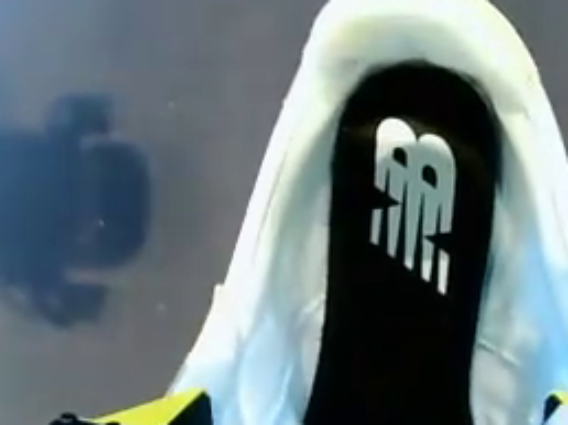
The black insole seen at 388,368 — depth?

Its depth is about 6 in.

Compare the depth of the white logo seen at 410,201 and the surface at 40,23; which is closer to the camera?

The white logo seen at 410,201 is nearer.

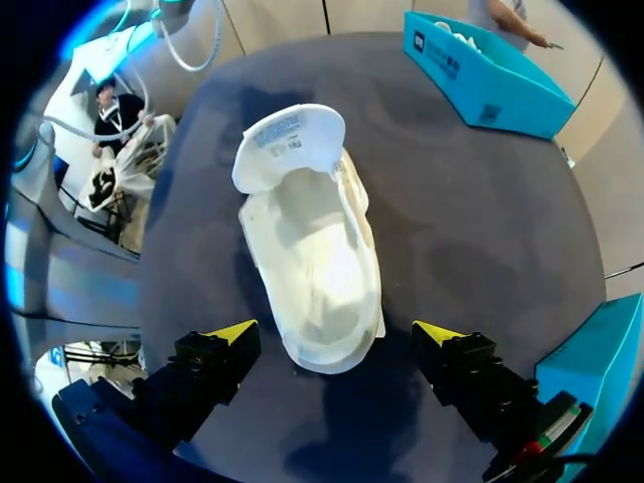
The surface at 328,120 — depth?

Its depth is about 4 in.

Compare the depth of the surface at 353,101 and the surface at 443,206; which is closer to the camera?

The surface at 443,206 is nearer.

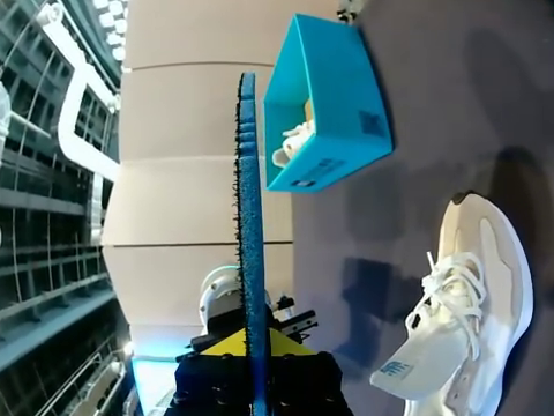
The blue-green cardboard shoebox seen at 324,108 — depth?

Its depth is about 13 in.

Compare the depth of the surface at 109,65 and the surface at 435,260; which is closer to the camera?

The surface at 435,260 is nearer.

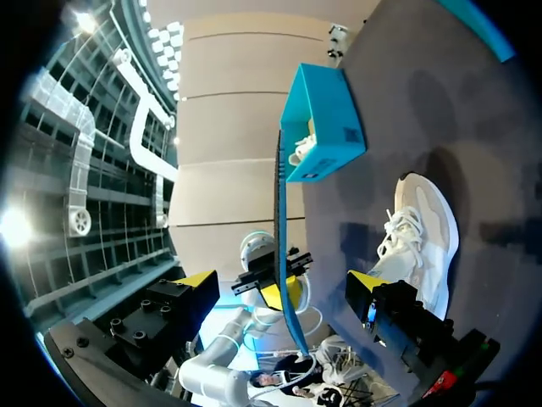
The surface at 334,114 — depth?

Its depth is about 15 in.

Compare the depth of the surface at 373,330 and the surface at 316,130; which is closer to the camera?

The surface at 373,330 is nearer.

